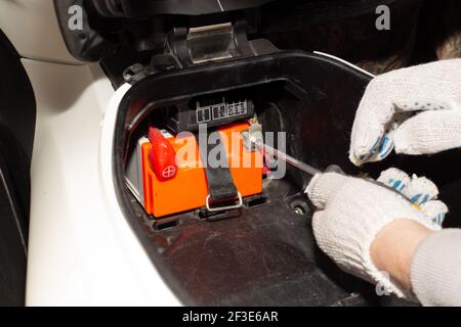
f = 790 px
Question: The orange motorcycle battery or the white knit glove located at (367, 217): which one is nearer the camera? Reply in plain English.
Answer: The white knit glove sits closer.

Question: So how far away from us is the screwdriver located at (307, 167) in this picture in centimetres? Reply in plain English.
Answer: That's 86.8 centimeters.

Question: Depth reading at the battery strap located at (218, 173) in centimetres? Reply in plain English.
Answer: Depth: 84.8 centimeters.

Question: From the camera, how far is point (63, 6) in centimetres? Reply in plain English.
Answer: 74.5 centimeters from the camera.

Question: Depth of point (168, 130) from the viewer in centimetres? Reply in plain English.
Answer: About 85.3 centimeters from the camera.

